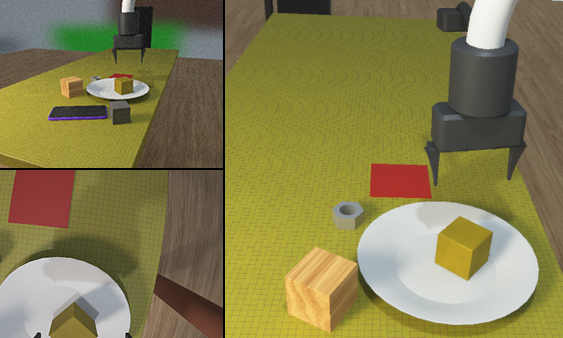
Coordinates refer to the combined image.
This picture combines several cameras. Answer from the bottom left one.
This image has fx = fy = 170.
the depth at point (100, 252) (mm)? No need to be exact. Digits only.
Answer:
261
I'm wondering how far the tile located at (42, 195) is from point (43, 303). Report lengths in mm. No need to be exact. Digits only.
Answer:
166
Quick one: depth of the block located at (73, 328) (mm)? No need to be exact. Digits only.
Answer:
213
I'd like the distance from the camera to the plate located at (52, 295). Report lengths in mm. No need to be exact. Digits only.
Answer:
250
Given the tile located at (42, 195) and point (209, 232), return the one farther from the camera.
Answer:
point (209, 232)
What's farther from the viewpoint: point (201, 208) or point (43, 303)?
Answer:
point (201, 208)
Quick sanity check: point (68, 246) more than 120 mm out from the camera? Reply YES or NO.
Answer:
YES
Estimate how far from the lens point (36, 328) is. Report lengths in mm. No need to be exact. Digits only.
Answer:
251
